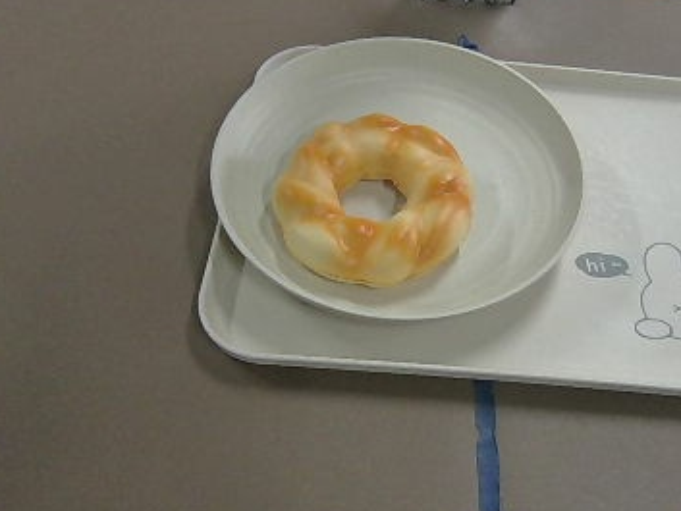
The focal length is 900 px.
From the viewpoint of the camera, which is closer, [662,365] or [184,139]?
[662,365]

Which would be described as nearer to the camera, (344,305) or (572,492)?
(572,492)

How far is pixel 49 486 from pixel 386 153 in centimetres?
22.6

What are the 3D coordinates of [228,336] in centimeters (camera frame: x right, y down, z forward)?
(-5.3, 3.9, 44.2)

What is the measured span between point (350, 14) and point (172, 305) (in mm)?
245

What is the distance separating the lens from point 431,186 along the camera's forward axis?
1.513ft

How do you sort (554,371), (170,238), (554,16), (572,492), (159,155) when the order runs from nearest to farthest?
(572,492) < (554,371) < (170,238) < (159,155) < (554,16)

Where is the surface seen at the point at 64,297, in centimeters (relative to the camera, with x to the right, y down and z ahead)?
(-13.5, 2.1, 46.1)

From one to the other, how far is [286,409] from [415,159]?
0.146 meters

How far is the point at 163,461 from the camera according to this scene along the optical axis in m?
0.409

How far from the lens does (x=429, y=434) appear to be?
16.29 inches

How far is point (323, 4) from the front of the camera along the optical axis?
59.9 cm

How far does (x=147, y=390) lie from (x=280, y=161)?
14.4cm

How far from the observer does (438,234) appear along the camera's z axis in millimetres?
444

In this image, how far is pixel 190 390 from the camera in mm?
429

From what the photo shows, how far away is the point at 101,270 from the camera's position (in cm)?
47.1

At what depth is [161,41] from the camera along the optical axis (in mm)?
576

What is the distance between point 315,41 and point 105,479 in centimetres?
30.2

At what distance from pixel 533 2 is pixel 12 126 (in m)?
0.340

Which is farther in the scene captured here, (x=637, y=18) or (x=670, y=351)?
(x=637, y=18)

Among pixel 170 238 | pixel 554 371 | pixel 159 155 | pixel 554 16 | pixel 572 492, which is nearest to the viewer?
pixel 572 492

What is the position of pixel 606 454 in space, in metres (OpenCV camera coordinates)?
(0.123, 0.092, 0.406)

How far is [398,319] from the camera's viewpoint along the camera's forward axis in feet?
1.366
